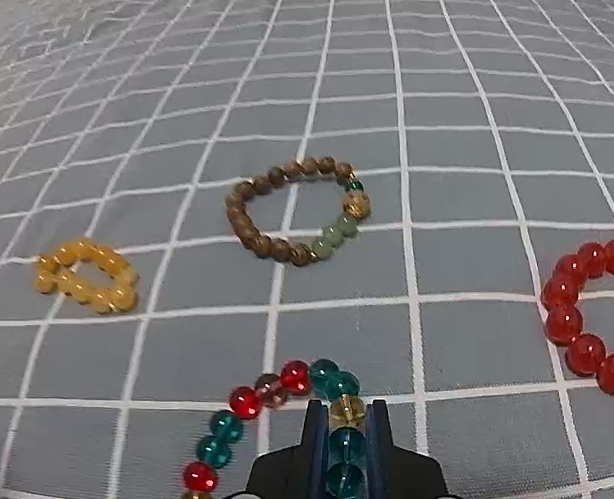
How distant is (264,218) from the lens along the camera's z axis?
201mm

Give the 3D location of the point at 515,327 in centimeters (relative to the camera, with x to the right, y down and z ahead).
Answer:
(7.3, 2.7, 15.3)

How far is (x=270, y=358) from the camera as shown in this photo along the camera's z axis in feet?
0.510

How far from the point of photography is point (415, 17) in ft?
1.170

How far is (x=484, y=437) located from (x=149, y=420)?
0.108 meters

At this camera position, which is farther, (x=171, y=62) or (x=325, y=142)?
(x=171, y=62)

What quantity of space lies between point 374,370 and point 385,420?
0.142ft

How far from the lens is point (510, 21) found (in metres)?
0.345

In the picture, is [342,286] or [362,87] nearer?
[342,286]

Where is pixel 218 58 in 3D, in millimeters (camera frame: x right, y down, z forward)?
(-67, -143, 329)

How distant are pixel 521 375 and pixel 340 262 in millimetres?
78

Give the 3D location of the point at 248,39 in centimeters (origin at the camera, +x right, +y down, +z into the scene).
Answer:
(-4.8, -16.7, 34.9)

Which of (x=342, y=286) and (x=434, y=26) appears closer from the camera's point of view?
(x=342, y=286)

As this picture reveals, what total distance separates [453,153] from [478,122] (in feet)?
0.119

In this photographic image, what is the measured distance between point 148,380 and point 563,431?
0.140 metres

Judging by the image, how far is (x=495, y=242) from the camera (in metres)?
0.179

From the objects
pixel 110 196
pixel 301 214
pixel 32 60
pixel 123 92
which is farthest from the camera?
pixel 32 60

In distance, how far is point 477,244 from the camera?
180 mm

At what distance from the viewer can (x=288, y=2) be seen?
402 mm

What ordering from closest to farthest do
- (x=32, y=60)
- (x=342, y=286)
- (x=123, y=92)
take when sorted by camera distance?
1. (x=342, y=286)
2. (x=123, y=92)
3. (x=32, y=60)

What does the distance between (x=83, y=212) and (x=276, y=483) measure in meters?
0.186

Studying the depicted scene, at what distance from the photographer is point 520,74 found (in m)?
0.278

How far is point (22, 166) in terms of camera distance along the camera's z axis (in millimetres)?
266
